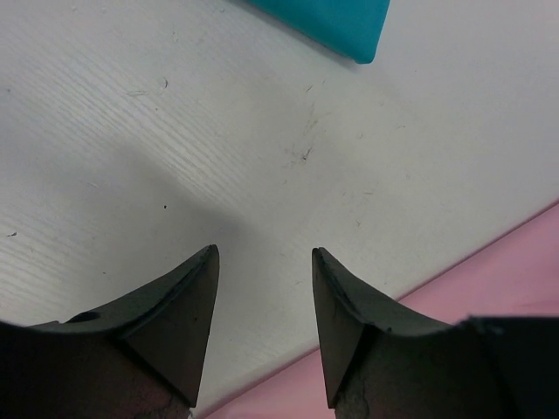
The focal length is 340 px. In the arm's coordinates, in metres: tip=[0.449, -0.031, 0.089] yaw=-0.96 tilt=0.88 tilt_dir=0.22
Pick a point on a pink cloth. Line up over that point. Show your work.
Pink cloth: pixel (511, 278)
Going straight down, the gripper lands at: (222, 230)
Gap right in the picture ~ 0.291 m
Gap up in the picture ~ -0.064 m
Picture right, in the arm's axes = (cos(yaw), sin(yaw)) = (cos(-0.96), sin(-0.96)) = (0.574, -0.819)
Picture up, in the arm's axes = (-sin(yaw), cos(yaw)) = (0.819, 0.574)
Move = gap right * picture right + gap up * picture up = 0.291 * (0.574, -0.819) + (-0.064) * (0.819, 0.574) = (0.115, -0.275) m
Target = tip + move = (0.449, -0.031) + (0.115, -0.275) = (0.564, -0.306) m
Distance to move = sqrt(0.115**2 + (-0.275)**2) = 0.298 m
Lined up before moving (within 0.02 m)? 0.298 >= 0.02, so no
